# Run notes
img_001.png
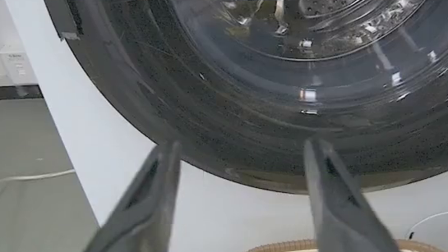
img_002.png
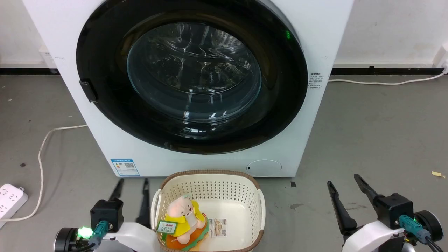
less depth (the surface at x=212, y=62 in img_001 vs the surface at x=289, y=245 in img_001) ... the surface at x=212, y=62 in img_001
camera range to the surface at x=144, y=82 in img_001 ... 39.0 centimeters
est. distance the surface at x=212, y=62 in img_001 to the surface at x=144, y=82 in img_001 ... 7.4 centimeters
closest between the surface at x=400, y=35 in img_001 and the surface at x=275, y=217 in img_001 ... the surface at x=400, y=35 in img_001
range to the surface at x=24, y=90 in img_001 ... 114.2 centimeters
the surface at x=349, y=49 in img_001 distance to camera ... 43.0 centimeters
